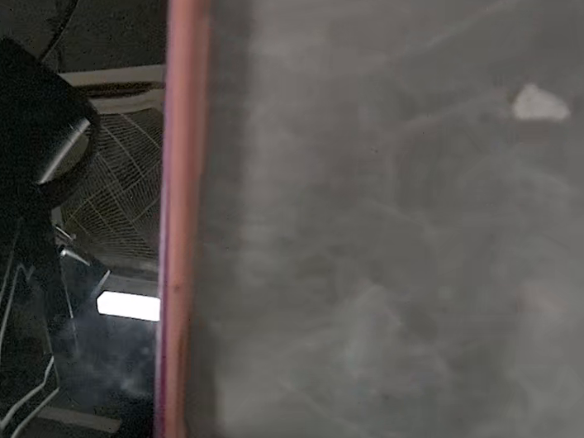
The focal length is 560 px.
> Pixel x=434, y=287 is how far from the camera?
Around 8.5 centimetres
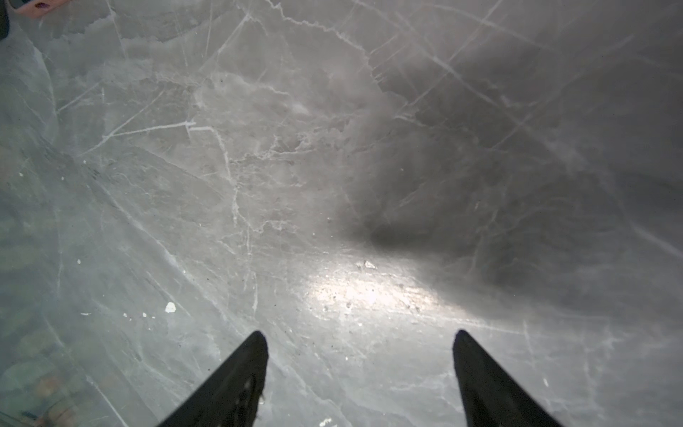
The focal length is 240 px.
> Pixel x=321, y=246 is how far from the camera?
Around 14.4 centimetres
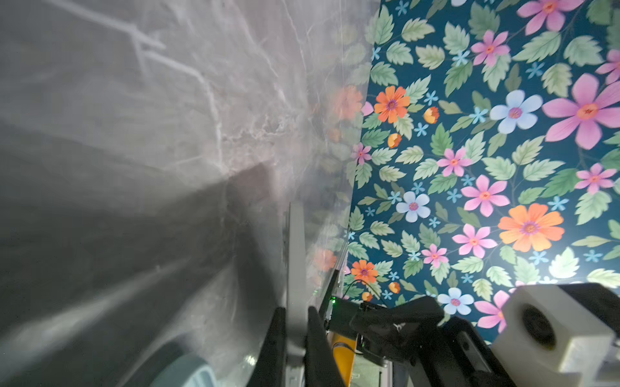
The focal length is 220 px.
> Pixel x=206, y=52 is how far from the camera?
Around 7.9 centimetres
